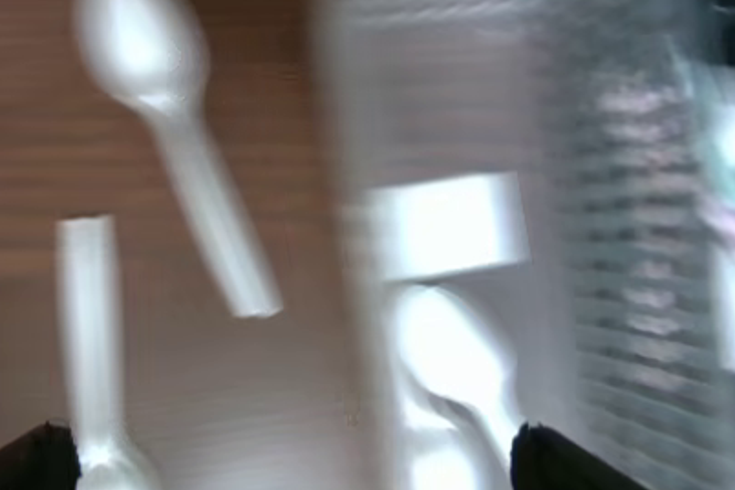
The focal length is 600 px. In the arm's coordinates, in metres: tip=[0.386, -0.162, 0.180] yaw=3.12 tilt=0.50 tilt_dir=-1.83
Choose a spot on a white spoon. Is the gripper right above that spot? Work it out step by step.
White spoon: pixel (139, 33)
Going straight down, the gripper lands at: (232, 330)
Gap right in the picture ≈ -0.045 m
Gap up in the picture ≈ 0.134 m
Picture right, in the arm's axes = (cos(yaw), sin(yaw)) = (cos(3.12), sin(3.12)) = (-1.000, 0.022)
Picture up, in the arm's axes = (-sin(yaw), cos(yaw)) = (-0.022, -1.000)
Move = gap right × picture right + gap up × picture up = -0.045 × (-1.000, 0.022) + 0.134 × (-0.022, -1.000) = (0.042, -0.135) m
Goal = tip + move = (0.386, -0.162) + (0.042, -0.135) = (0.428, -0.297) m
Length of the move = √(0.042² + (-0.135)²) = 0.141 m
Lined up (within 0.02 m)? 0.141 ≥ 0.02, so no
